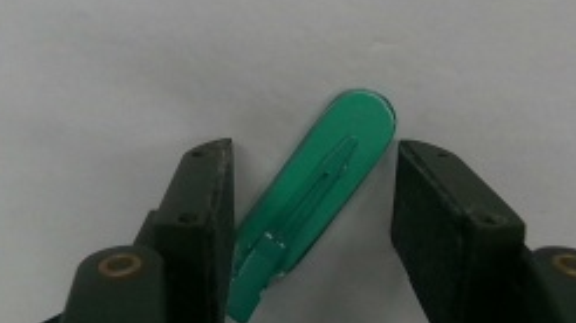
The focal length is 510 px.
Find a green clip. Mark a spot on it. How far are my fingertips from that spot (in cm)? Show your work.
Where the fingertips would meet: at (315, 183), depth ~ 11.2 cm
Green clip: at (312, 202), depth ~ 10.7 cm
Forward = object depth - fingertip depth = 10.7 - 11.2 = -0.5 cm
Right of the fingertips ~ -0.1 cm
Down from the fingertips ~ 0.4 cm
Total distance = sqrt(forward**2 + right**2 + down**2) = sqrt((-0.5)**2 + (-0.1)**2 + 0.4**2) = 0.6 cm
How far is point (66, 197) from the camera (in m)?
0.11
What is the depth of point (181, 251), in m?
0.07
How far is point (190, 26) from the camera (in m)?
0.10
